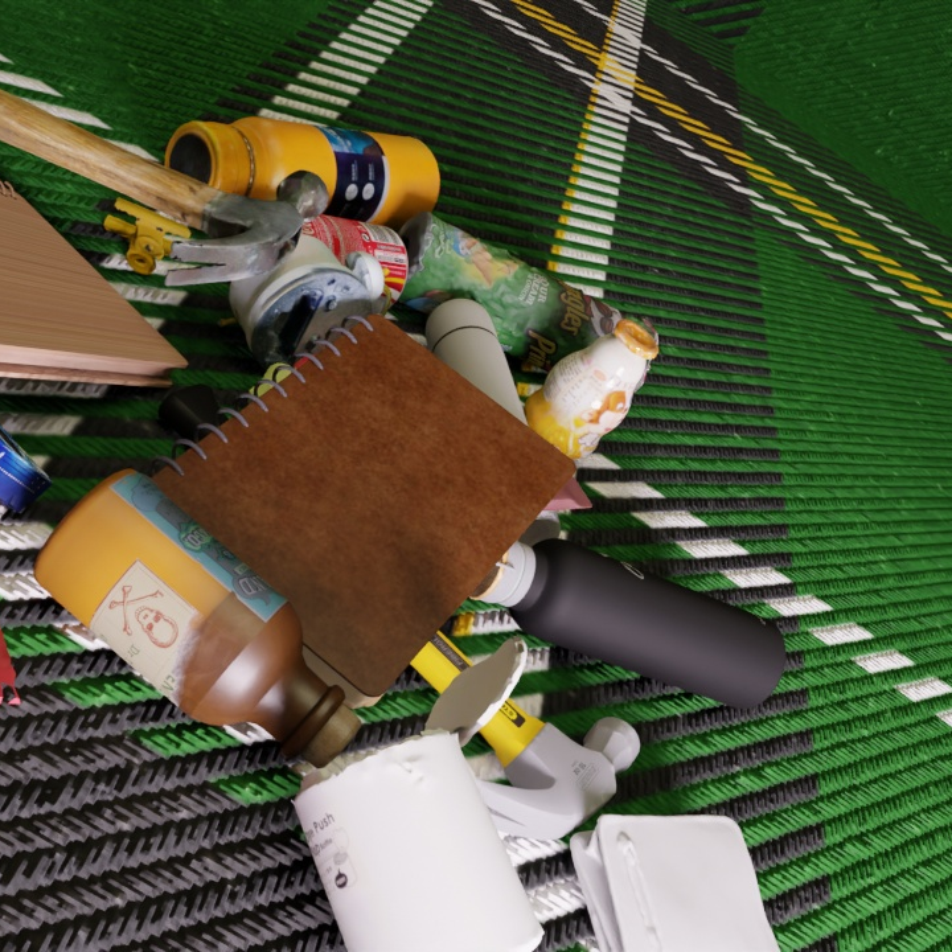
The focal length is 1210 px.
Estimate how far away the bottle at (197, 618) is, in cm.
54.6
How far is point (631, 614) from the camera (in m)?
0.705
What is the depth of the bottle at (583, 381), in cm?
87.7
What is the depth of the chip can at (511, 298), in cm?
95.1
